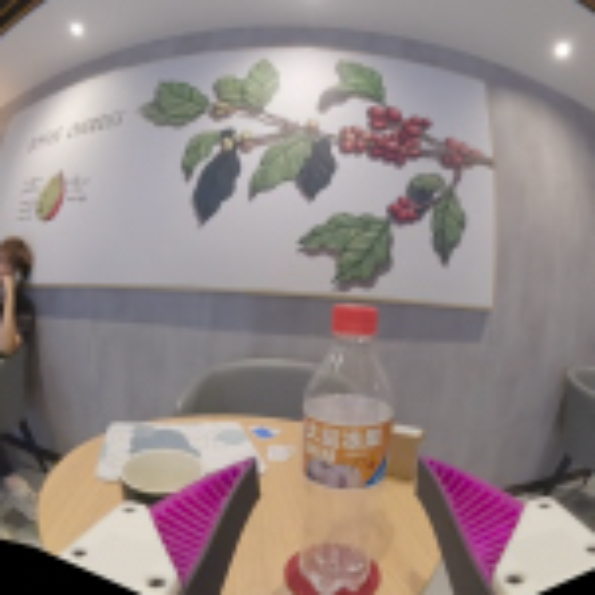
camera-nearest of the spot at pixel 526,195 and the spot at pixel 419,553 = The spot at pixel 419,553.
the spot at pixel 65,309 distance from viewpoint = 1.45 metres.
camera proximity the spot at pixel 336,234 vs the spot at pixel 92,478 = The spot at pixel 92,478.
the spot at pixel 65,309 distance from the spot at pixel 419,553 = 1.79 metres.
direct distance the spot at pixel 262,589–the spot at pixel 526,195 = 1.82 metres.
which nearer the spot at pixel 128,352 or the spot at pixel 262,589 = The spot at pixel 262,589.
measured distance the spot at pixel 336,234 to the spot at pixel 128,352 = 1.07 metres.
